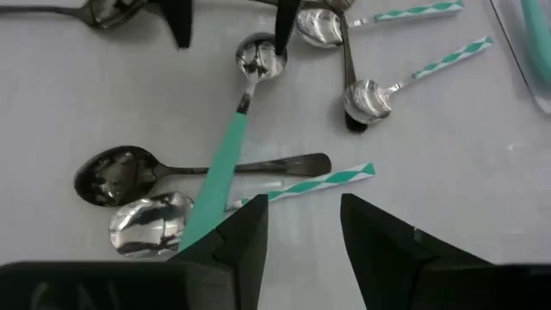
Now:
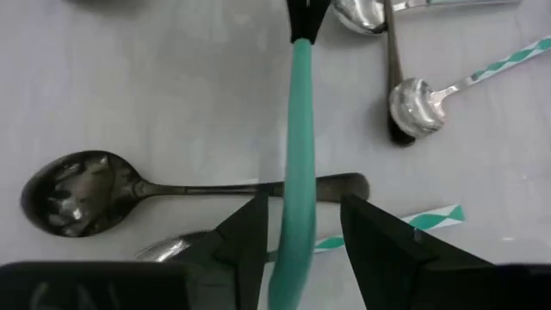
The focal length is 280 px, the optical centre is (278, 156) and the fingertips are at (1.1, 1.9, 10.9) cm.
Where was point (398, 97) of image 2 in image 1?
[350, 94]
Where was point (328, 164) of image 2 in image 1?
[298, 147]
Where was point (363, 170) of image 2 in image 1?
[326, 150]
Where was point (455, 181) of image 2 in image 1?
[400, 158]
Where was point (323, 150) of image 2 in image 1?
[294, 136]
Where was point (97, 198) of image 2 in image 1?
[126, 181]
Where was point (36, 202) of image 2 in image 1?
[83, 188]
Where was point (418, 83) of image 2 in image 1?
[367, 82]
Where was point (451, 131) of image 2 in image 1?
[397, 119]
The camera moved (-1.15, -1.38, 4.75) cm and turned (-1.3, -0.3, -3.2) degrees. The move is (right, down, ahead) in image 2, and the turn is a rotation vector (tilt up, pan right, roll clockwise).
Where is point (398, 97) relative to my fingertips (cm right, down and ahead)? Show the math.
In image 1: (350, 94)
Lens distortion: small
Corrected for the turn = (350, 94) rotated by (1.3, 0.3, 3.2) degrees = (355, 91)
Parallax in x = 355 − 398 = -43 px
Pixels from centre = 355 − 278 = 77 px
Depth = (focal length × move right − pixels from centre × move ahead) / parallax = (280 × (-1.15) − 77 × 4.75) / (-43) = (-322 − 365.75) / (-43) = -687.75 / (-43) = 16.0 cm
Right of the camera = (x − centre x) × depth / focal length = (398 − 278) × 16.0 / 280 = 6.9 cm
Down from the camera = (y − centre y) × depth / focal length = (97 − 156) × 16.0 / 280 = -3.4 cm
Offset = (right, down, depth) − fingertips = (6.9, -3.4, 16.0) − (1.1, 1.9, 10.9) = (5.8, -5.3, 5.1) cm
Is that point where the fingertips would close? no
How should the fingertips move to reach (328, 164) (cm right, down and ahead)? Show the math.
In image 1: (298, 147)
Lens distortion: small
Corrected for the turn = (298, 147) rotated by (1.3, 0.3, 3.2) degrees = (300, 142)
Parallax in x = 300 − 328 = -28 px
Pixels from centre = 300 − 278 = 22 px
Depth = (focal length × move right − pixels from centre × move ahead) / parallax = (280 × (-1.15) − 22 × 4.75) / (-28) = (-322 − 104.5) / (-28) = -426.5 / (-28) = 15.2 cm
Right of the camera = (x − centre x) × depth / focal length = (328 − 278) × 15.2 / 280 = 2.7 cm
Down from the camera = (y − centre y) × depth / focal length = (164 − 156) × 15.2 / 280 = 0.4 cm
Offset = (right, down, depth) − fingertips = (2.7, 0.4, 15.2) − (1.1, 1.9, 10.9) = (1.6, -1.5, 4.3) cm
Is that point where the fingertips would close? no
